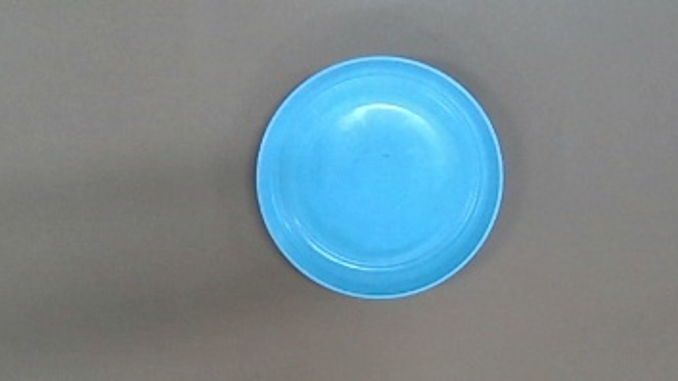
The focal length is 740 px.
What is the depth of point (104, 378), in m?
0.657
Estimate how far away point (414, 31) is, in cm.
58.5
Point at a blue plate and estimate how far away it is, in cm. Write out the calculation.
Pixel: (380, 156)
Edge pixels: (257, 178), (502, 178)
Size in pixels = 502 − 257 = 245 px
Real size ≈ 19.5 cm
Distance from the camera = focal length × real size / size in pixels = 740 × 19.5 / 245 = 58.9 cm
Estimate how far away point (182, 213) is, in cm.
62.1
